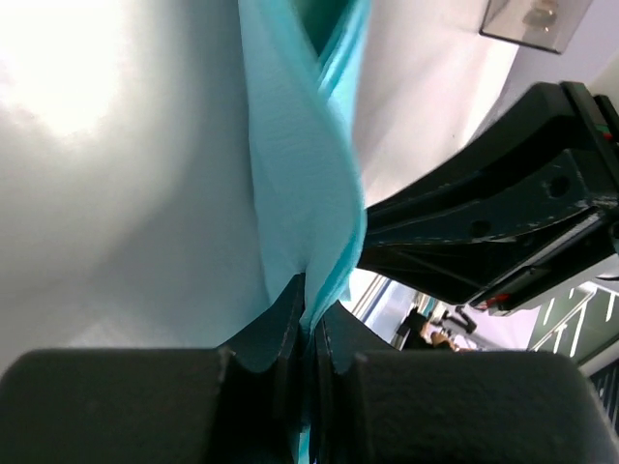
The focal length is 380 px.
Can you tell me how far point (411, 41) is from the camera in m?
0.209

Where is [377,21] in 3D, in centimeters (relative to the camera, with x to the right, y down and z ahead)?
(3.6, -9.5, 16.8)

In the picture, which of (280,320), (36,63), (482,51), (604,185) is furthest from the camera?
(482,51)

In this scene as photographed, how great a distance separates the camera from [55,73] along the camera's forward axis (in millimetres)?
71

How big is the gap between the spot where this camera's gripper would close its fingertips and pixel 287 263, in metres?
0.014

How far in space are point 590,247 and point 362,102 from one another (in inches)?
4.69

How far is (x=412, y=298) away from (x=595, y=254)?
767 mm

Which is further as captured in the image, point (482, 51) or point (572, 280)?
point (482, 51)

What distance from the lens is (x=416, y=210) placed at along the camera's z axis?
0.194 m

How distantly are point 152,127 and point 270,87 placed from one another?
3.8 centimetres

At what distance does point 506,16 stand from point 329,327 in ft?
1.236

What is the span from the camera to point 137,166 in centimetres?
9.4

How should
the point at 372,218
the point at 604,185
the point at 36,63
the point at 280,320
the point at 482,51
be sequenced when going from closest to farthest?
1. the point at 36,63
2. the point at 280,320
3. the point at 604,185
4. the point at 372,218
5. the point at 482,51

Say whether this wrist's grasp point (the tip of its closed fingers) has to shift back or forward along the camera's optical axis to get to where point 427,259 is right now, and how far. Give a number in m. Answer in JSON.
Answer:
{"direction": "forward", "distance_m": 0.048}

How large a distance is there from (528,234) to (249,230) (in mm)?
118

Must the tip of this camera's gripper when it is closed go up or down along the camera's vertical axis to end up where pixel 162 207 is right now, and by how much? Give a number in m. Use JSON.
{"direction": "up", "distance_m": 0.026}

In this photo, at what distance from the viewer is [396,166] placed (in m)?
0.288

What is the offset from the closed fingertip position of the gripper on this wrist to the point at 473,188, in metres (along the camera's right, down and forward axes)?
(0.085, -0.041, 0.031)

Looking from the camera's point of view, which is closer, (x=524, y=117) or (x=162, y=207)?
(x=162, y=207)

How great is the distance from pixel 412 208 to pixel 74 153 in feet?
0.505

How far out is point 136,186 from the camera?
96 mm

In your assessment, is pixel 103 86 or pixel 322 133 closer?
pixel 103 86

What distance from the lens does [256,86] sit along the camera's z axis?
115mm

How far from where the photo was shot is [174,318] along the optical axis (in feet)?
0.434

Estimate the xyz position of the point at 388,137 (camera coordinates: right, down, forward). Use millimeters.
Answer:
(59, -64, 246)

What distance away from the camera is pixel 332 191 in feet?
0.425

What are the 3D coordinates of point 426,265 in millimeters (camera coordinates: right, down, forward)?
(67, 14, 199)
